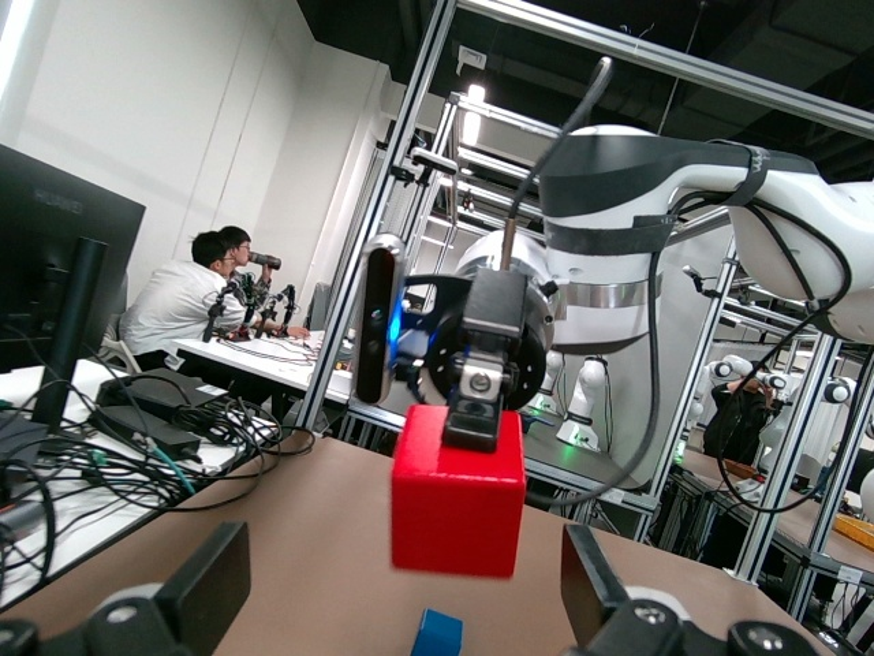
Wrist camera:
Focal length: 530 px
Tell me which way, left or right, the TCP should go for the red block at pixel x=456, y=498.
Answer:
right
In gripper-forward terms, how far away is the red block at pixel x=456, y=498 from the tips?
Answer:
104 mm
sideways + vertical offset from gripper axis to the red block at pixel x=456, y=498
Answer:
right by 18 mm, then down by 31 mm
